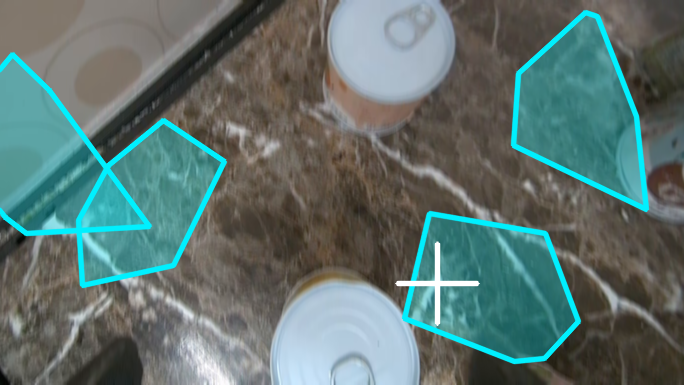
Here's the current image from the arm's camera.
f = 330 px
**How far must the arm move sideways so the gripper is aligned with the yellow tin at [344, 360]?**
Right by 0.9in

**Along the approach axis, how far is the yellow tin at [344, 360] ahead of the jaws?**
Around 1.9in

